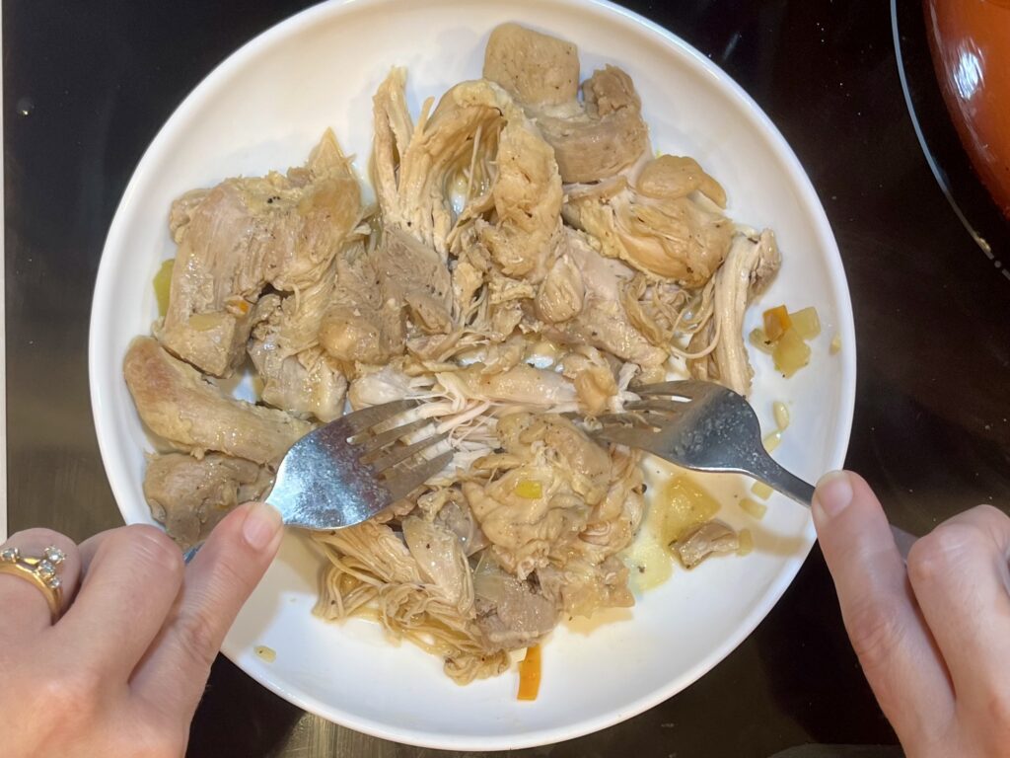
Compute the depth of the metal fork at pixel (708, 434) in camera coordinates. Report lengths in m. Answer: Estimated at 0.382 m.
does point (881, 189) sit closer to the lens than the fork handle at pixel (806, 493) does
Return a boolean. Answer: False
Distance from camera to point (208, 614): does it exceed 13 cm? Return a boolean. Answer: True
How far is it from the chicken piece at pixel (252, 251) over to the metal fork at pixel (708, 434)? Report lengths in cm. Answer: Straight line: 17.7 cm.
